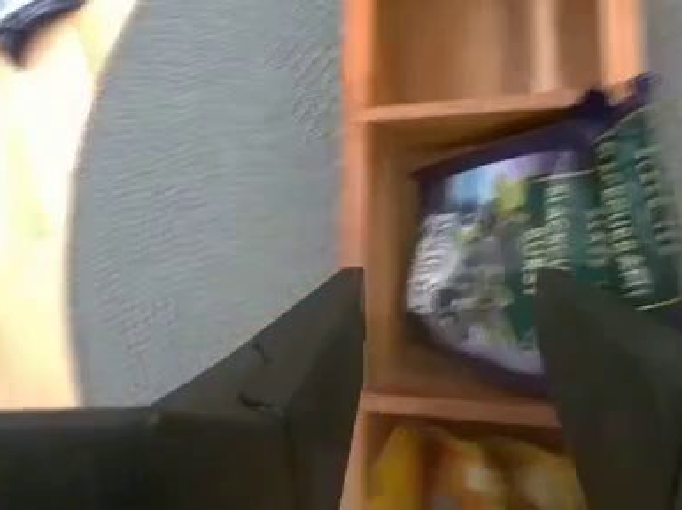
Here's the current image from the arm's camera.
From the fingertips, the distance to the dark sachet at (x=539, y=250) comes to 0.038 m.
